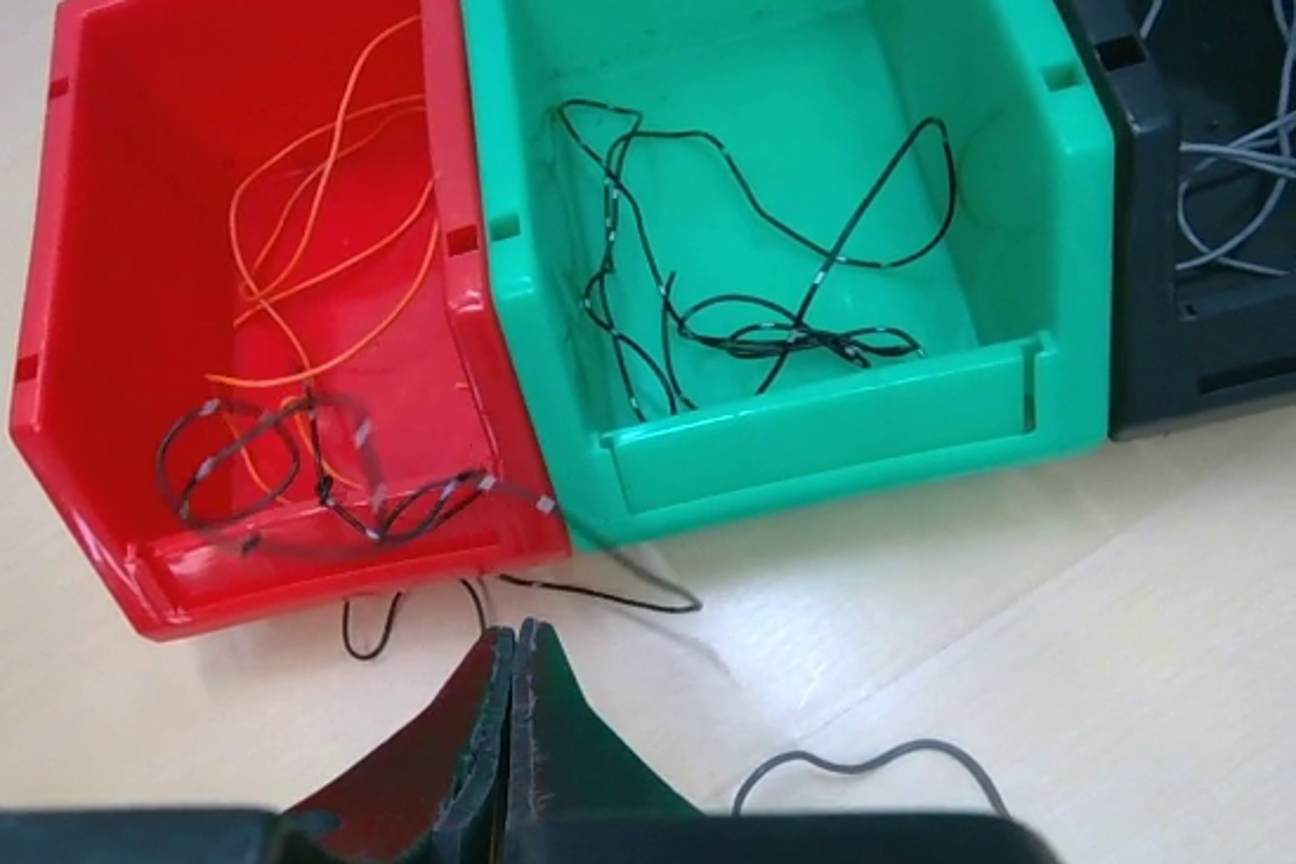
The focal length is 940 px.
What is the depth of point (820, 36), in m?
0.28
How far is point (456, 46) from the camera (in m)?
0.22
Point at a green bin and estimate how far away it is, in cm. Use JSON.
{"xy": [808, 57], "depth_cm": 28.3}
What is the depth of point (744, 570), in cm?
24.0
